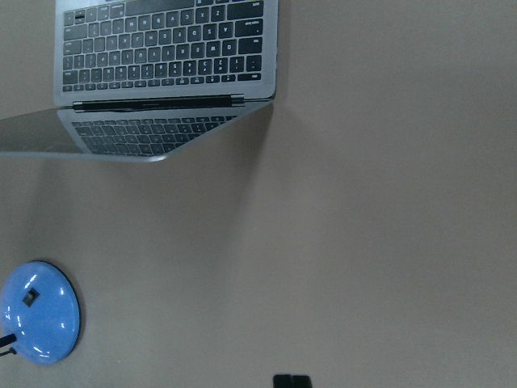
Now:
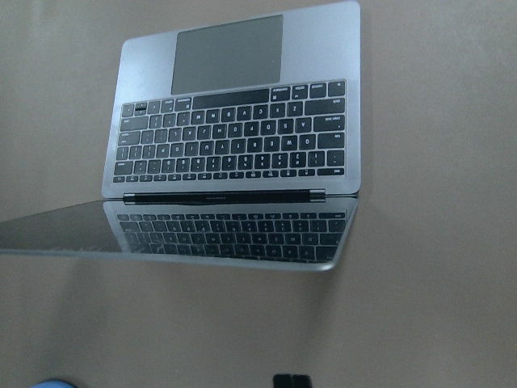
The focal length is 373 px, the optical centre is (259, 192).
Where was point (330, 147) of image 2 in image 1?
[249, 52]
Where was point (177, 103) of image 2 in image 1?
[111, 9]
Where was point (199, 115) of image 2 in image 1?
[132, 22]
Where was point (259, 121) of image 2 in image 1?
[186, 27]
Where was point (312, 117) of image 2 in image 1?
[233, 22]
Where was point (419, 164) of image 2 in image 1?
[328, 68]
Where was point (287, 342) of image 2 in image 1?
[213, 228]
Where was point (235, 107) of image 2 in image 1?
[164, 13]
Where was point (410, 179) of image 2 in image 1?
[319, 83]
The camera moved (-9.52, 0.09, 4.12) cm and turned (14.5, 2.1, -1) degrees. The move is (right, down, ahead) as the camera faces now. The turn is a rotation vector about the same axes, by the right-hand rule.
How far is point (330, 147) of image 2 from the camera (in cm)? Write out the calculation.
Same point in image 1: (249, 52)
Lens distortion: small
With the camera's turn undone = (249, 52) rotated by (-14.5, -2.1, 1) degrees = (238, 152)
Shift in x = 238 − 330 = -92 px
Pixels from centre = 238 − 259 = -21 px
Depth = (focal length × move right − pixels from centre × move ahead) / shift = (373 × (-9.52) − (-21) × 4.12) / (-92) = (-3550.96 − (-86.52)) / (-92) = -3464.44 / (-92) = 37.7 cm
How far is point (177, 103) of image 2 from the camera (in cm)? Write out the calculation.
Same point in image 1: (111, 9)
Lens distortion: small
With the camera's turn undone = (111, 9) rotated by (-14.5, -2.1, 1) degrees = (111, 111)
Shift in x = 111 − 177 = -66 px
Pixels from centre = 111 − 259 = -148 px
Depth = (focal length × move right − pixels from centre × move ahead) / shift = (373 × (-9.52) − (-148) × 4.12) / (-66) = (-3550.96 − (-609.76)) / (-66) = -2941.2 / (-66) = 44.6 cm
